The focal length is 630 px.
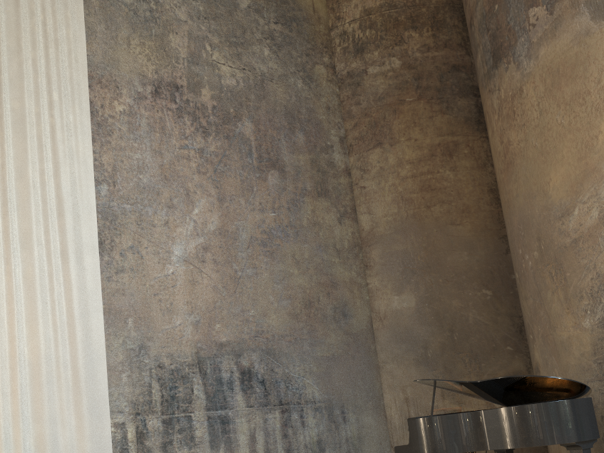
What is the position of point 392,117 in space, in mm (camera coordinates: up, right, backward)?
(1564, 1317, -9557)

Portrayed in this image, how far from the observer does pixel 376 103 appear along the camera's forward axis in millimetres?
9689

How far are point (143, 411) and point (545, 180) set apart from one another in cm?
493

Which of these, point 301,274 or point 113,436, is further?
point 301,274

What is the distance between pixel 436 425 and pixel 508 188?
356 centimetres

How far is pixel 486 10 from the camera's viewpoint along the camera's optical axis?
8.15m

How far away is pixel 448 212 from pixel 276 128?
8.77ft

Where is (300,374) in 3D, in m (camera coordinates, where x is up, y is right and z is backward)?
(-1.85, -0.02, -7.74)

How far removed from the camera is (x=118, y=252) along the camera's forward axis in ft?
22.4

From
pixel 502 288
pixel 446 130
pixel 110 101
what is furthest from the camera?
pixel 446 130

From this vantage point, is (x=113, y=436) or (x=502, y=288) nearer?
(x=113, y=436)

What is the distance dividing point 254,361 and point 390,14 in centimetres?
577

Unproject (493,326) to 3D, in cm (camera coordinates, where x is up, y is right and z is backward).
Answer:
(-135, 259, -848)

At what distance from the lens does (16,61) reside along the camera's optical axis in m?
6.75

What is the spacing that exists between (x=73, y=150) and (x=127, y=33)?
1.90 metres

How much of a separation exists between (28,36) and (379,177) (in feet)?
15.9

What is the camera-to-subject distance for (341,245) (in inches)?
351

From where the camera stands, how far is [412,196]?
9.13 meters

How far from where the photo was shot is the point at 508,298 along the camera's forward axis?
28.4ft

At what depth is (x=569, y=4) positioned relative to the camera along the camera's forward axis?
6813 millimetres

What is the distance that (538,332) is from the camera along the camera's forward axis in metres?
7.16

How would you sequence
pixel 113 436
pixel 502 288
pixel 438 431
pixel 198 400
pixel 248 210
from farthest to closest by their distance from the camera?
pixel 502 288, pixel 248 210, pixel 198 400, pixel 113 436, pixel 438 431

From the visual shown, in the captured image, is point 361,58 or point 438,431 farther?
point 361,58
